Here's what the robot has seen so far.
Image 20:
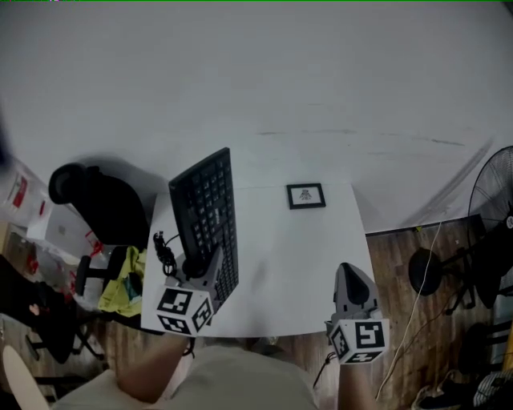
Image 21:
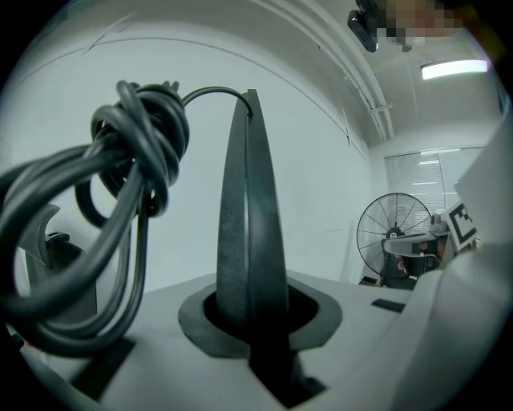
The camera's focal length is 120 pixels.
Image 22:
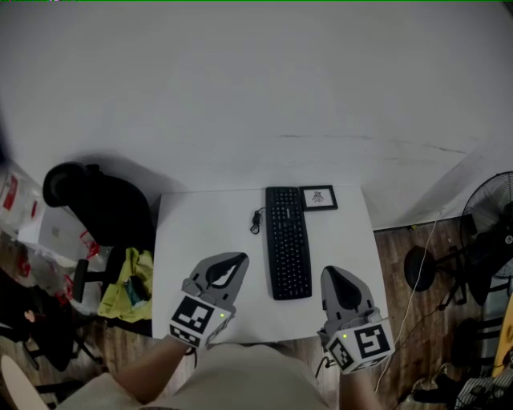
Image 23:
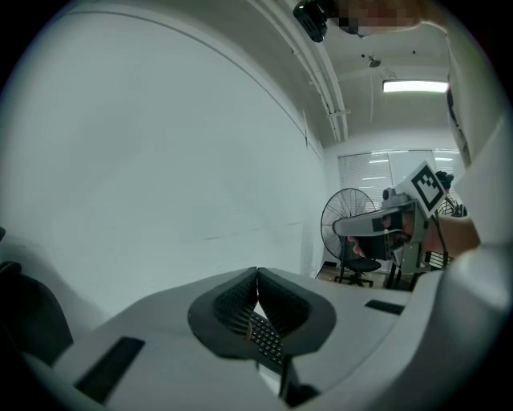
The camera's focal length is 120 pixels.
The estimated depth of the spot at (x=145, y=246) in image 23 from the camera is 255 mm.
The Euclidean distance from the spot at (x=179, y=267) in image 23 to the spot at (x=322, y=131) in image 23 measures 2972 mm.
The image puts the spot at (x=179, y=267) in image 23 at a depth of 326 mm.
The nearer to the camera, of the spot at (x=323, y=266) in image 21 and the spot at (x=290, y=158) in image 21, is the spot at (x=290, y=158) in image 21.
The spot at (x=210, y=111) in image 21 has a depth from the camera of 375 mm.
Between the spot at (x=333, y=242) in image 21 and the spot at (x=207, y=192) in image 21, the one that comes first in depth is the spot at (x=207, y=192) in image 21.
